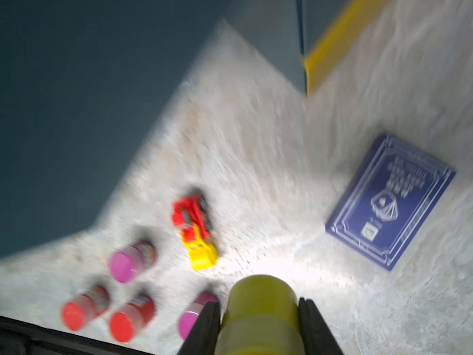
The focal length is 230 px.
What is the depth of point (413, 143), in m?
0.196
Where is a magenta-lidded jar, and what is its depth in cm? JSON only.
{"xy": [185, 318], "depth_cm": 21.5}
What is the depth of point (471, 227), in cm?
19.2
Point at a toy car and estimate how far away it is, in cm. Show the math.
Position in the image: (189, 217)
Edge pixels: (186, 197), (201, 269)
Apparent size = √((201 − 186)² + (269 − 197)²) = 74 px
Actual size ≈ 6.8 cm
Distance from the camera = focal length × actual size ÷ apparent size = 230 × 6.8 ÷ 74 = 21.1 cm
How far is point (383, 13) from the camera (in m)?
0.193
